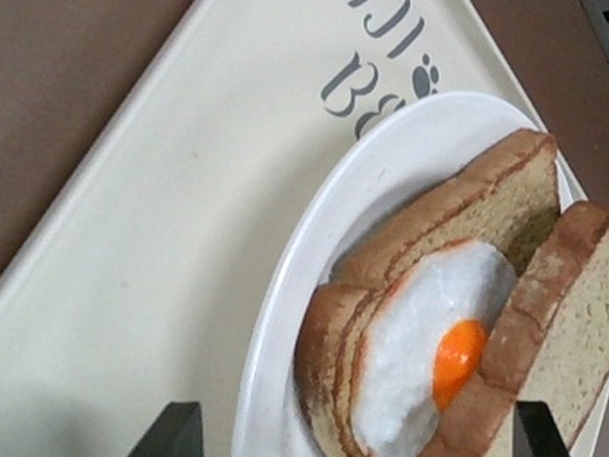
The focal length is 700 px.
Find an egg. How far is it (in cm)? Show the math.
Pixel: (421, 344)
Endpoints: (359, 441), (488, 243)
Apparent span = √((488 - 359)² + (441 - 243)²) = 236 px
Actual span ≈ 8.8 cm
Depth = focal length · actual span / apparent span = 700 · 8.8 / 236 = 26.1 cm
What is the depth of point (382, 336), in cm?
23.8
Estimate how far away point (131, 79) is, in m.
0.20
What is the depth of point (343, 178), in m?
0.21
